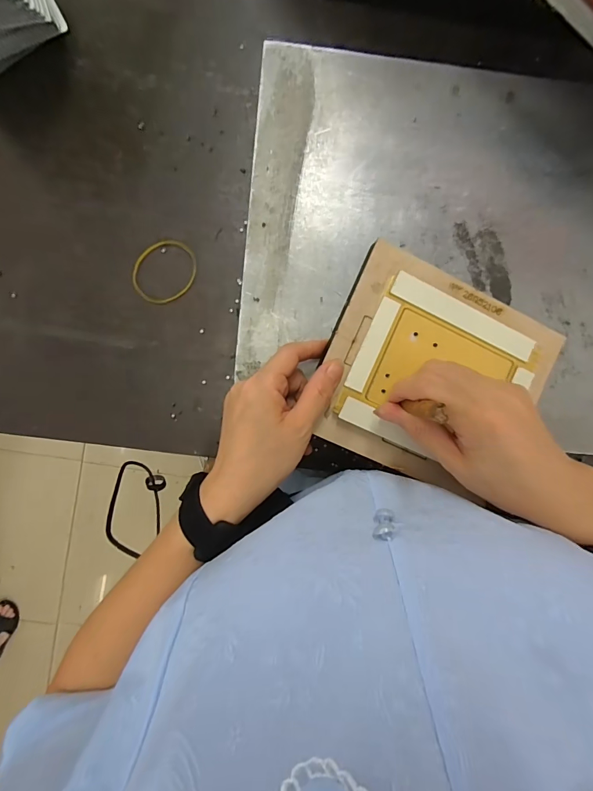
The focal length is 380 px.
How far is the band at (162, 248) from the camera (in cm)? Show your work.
Opposite edges: (164, 239), (164, 305)
True size ~ 5.9 cm
Apparent size = 305 - 239 = 66 px
Distance from the camera = focal length * true size / apparent size = 380 * 5.9 / 66 = 34.0 cm
